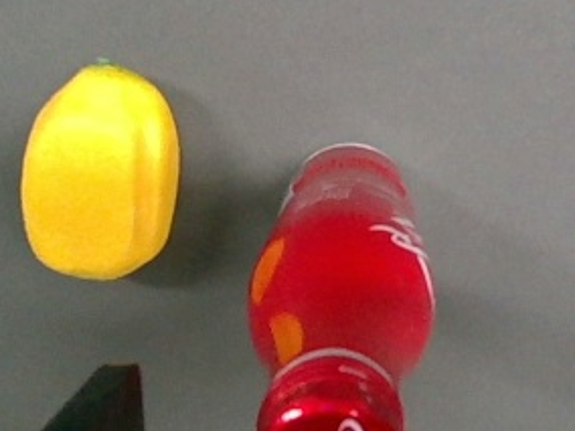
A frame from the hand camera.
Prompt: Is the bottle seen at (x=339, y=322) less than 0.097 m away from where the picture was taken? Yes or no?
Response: No.

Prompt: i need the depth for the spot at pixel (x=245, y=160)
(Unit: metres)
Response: Roughly 0.312 m.

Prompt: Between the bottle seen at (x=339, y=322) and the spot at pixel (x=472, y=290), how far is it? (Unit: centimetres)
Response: They're about 16.2 cm apart.

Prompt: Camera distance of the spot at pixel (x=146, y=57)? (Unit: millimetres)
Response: Somewhere near 304 mm.

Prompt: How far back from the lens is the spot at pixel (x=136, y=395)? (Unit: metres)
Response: Around 0.150 m.

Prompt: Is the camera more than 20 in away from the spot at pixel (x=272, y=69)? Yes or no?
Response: No.

